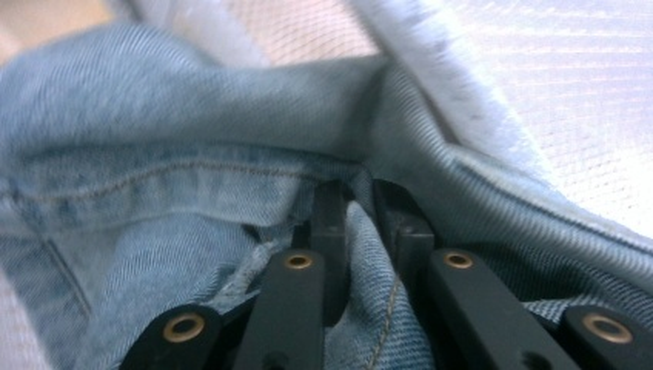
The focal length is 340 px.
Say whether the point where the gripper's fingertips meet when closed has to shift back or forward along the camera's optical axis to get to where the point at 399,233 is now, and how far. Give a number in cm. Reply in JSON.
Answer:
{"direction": "back", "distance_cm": 3.4}

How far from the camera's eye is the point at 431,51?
0.08 metres

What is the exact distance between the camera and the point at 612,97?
23.4 cm

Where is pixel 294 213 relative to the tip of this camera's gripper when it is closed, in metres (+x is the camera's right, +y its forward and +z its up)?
(-0.019, -0.001, -0.003)

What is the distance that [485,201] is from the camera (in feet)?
0.27

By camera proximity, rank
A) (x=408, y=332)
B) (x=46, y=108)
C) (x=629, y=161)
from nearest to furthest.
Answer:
(x=408, y=332) < (x=46, y=108) < (x=629, y=161)

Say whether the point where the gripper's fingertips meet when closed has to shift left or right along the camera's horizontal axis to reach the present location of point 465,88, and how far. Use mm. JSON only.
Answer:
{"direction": "right", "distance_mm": 26}

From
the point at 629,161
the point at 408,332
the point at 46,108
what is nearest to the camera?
the point at 408,332

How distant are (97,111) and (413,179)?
0.09 m

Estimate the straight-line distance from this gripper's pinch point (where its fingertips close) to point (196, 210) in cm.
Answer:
5.2

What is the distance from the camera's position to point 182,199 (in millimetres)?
113

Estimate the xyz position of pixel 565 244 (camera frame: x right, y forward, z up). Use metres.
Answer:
(0.054, 0.075, -0.013)

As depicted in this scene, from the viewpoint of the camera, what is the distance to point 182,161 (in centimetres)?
10.9

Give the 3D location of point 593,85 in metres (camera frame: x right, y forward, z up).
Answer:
(0.191, 0.236, 0.071)

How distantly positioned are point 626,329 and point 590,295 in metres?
0.03

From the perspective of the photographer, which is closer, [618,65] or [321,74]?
[321,74]

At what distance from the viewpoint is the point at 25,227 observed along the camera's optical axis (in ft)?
0.32

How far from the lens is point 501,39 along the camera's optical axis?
0.24m

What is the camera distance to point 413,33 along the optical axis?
8.2 cm

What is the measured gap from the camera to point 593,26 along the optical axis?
0.868ft

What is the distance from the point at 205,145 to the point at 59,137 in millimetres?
39

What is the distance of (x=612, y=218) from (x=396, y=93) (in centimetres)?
18.3

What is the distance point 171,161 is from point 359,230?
2.59 inches

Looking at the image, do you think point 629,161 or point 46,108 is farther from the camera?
point 629,161

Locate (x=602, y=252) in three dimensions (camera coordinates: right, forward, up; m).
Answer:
(0.059, 0.071, -0.014)

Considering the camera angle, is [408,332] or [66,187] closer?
[408,332]

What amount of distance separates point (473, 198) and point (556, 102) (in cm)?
19.0
